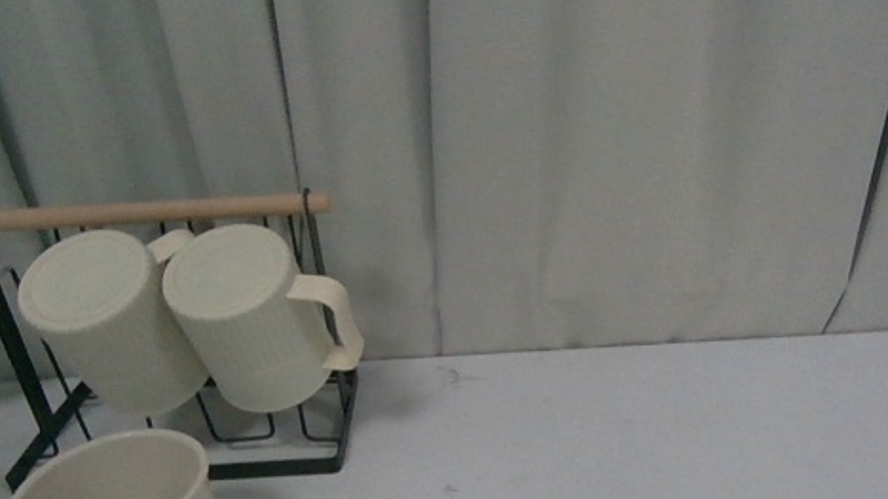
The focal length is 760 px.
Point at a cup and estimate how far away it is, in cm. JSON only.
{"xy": [245, 308], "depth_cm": 41.4}
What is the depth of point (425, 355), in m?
0.65
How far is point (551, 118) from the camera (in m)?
0.52
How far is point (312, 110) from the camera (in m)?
0.50
